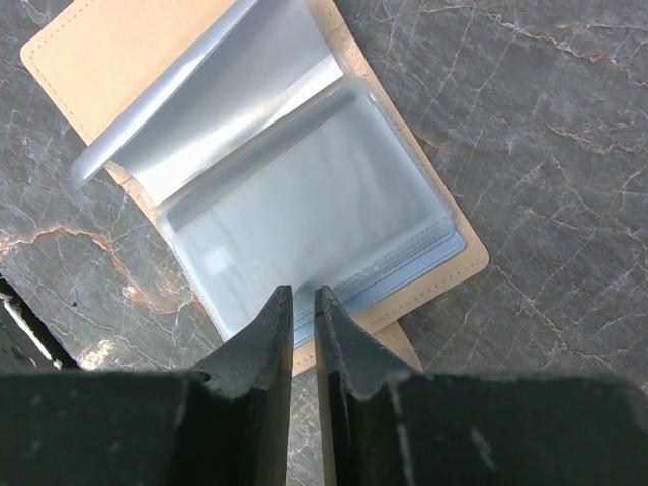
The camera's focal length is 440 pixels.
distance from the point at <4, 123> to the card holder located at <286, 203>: 136 millimetres
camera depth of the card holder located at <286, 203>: 164 millimetres
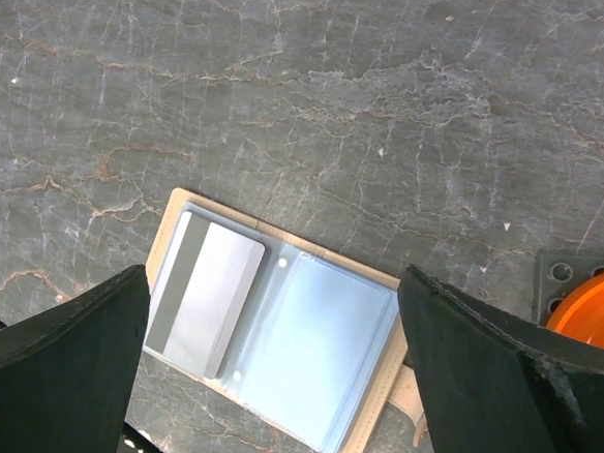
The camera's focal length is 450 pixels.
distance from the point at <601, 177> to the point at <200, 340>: 221 millimetres
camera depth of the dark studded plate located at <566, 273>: 207 millimetres
